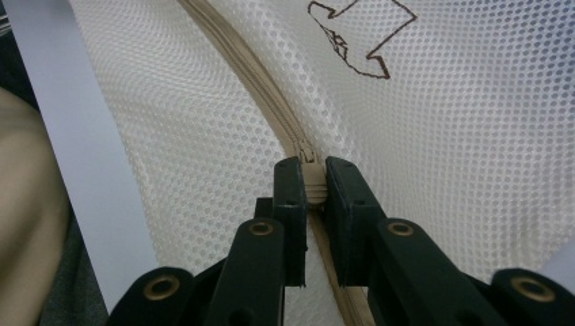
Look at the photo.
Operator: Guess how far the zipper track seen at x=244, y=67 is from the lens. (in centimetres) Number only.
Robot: 12.3
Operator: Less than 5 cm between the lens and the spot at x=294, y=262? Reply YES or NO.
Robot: NO
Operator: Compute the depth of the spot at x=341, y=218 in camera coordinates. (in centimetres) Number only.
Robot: 7.9
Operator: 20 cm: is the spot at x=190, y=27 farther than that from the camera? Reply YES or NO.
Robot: NO
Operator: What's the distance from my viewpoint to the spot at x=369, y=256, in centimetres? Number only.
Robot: 7.6
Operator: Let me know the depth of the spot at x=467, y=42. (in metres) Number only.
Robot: 0.163
